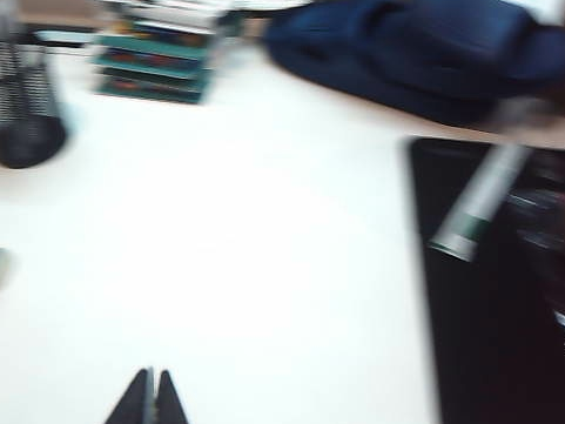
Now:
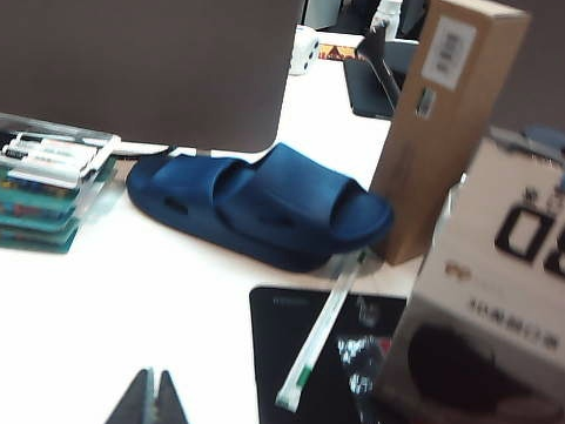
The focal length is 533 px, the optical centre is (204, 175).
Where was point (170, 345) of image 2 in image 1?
[312, 189]
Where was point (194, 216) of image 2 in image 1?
[335, 66]
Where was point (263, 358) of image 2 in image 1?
[415, 204]
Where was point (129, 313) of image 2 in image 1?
[267, 158]
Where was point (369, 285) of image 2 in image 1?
[543, 139]
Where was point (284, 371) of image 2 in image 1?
[440, 217]
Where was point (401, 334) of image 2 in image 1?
out of view
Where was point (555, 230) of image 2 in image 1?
out of view
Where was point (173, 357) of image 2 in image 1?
[315, 199]
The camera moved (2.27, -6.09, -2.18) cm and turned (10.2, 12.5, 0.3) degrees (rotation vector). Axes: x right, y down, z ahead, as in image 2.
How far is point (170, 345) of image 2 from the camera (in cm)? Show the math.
In image 1: (312, 189)
Lens distortion: small
Without the rotation = (312, 189) rotated by (-10.2, -12.5, -0.3) degrees = (195, 284)
Shift in y = 284 - 345 = -61 px
Pixels from centre = 284 - 175 = 109 px
Depth = (focal length * move down - pixels from centre * move ahead) / shift = (533 * (-6.09) - 109 * (-2.18)) / (-61) = (-3245.97 - (-237.62)) / (-61) = -3008.35 / (-61) = 49.3 cm
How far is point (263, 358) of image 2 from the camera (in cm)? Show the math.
In image 1: (415, 204)
Lens distortion: small
Without the rotation = (415, 204) rotated by (-10.2, -12.5, -0.3) degrees = (293, 296)
Shift in y = 296 - 358 = -62 px
Pixels from centre = 296 - 175 = 121 px
Depth = (focal length * move down - pixels from centre * move ahead) / shift = (533 * (-6.09) - 121 * (-2.18)) / (-62) = (-3245.97 - (-263.78)) / (-62) = -2982.19 / (-62) = 48.1 cm
